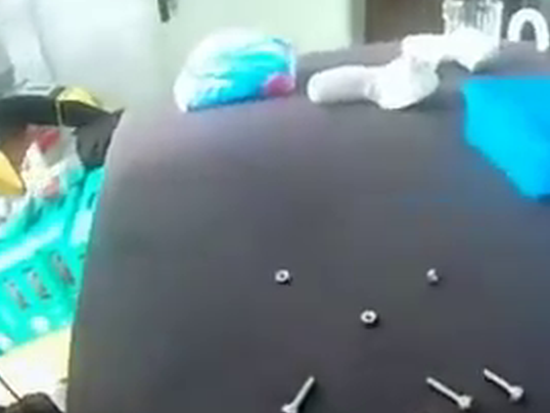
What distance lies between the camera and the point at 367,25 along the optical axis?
160.6 centimetres

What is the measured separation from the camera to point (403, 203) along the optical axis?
0.309m

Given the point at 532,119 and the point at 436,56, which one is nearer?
the point at 532,119

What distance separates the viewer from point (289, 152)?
1.299ft

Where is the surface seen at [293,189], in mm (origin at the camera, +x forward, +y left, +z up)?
(348, -14, 14)

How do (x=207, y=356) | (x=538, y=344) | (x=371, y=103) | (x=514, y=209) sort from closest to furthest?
(x=538, y=344) < (x=207, y=356) < (x=514, y=209) < (x=371, y=103)

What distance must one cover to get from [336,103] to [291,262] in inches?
9.60

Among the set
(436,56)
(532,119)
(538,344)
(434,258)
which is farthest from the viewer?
(436,56)

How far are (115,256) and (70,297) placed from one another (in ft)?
3.597

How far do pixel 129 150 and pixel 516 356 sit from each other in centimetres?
43.8

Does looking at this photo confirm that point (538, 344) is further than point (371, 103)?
No

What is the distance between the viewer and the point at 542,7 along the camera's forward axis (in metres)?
0.634

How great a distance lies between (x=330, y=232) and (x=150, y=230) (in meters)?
0.149

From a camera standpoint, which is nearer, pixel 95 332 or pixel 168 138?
pixel 95 332

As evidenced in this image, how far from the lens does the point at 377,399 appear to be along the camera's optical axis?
194 millimetres

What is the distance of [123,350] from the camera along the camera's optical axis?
25.5 cm

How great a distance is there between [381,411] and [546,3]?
0.772 m

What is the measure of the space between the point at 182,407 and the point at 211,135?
301mm

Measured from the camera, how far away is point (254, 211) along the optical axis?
33.5 cm

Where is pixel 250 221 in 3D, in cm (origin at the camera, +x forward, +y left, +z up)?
(32.6, 1.8, -1.1)

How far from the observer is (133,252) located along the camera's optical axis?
0.330m

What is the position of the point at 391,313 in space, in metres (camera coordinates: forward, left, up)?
(0.233, -0.065, -0.061)

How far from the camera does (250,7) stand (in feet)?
5.110
